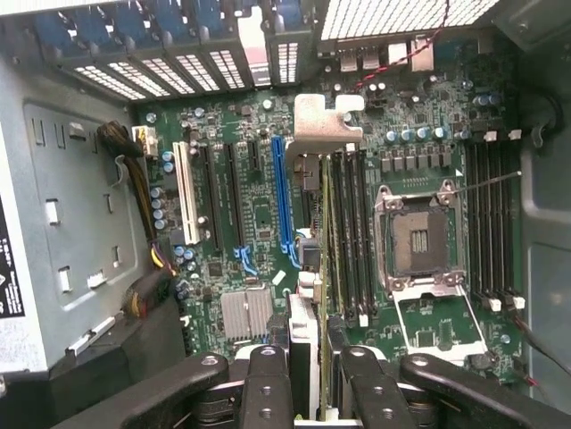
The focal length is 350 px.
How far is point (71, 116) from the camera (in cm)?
21.5
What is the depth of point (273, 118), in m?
0.299
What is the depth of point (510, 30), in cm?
23.8
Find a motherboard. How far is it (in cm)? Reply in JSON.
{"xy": [413, 219], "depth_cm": 30.5}
